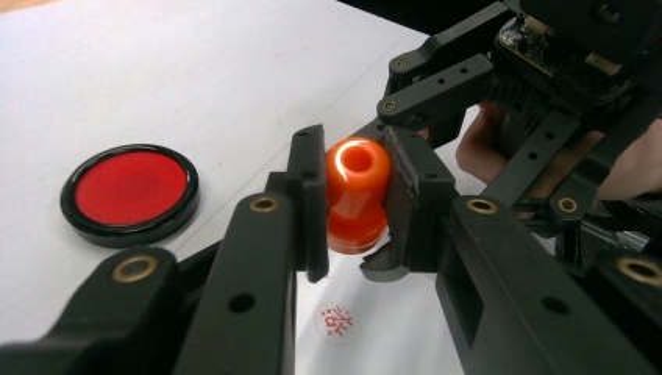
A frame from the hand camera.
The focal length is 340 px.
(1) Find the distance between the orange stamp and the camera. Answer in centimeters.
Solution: Close to 9.4 cm.
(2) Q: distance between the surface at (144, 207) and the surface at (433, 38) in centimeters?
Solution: Best guess: 16.8 cm.
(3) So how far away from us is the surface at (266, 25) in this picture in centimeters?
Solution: Close to 38.3 cm.
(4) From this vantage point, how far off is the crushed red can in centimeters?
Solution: I don't see a crushed red can.
